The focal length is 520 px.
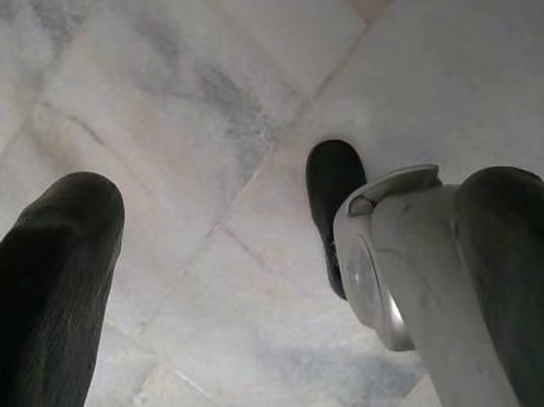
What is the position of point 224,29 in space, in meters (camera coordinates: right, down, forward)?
(-0.052, -0.190, 0.546)

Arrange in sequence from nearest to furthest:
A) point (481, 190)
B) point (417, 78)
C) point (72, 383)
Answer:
point (72, 383) < point (481, 190) < point (417, 78)

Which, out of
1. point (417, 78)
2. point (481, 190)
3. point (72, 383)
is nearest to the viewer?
point (72, 383)

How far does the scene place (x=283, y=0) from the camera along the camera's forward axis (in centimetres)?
53.8

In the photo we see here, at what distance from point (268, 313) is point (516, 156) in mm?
321

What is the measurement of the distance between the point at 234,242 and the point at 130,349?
0.587 ft

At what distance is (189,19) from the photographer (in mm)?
545

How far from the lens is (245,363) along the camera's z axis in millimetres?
608

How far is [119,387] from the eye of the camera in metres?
0.616

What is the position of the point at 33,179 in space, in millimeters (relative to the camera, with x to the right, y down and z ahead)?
(-274, -28, 577)

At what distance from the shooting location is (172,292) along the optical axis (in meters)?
0.597

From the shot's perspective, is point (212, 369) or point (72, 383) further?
point (212, 369)

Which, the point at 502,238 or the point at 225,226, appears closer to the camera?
the point at 502,238

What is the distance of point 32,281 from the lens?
0.210 ft

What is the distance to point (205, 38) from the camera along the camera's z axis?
21.60 inches

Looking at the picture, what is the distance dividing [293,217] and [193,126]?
15.1 cm

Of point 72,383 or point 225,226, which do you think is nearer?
point 72,383

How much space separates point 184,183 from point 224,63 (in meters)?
0.140

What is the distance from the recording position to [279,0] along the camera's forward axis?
0.538 m

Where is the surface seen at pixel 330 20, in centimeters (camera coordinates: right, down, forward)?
(6.2, -19.6, 54.0)

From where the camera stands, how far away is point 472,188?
0.328 ft

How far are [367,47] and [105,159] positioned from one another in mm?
316

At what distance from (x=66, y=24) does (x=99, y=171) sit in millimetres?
168
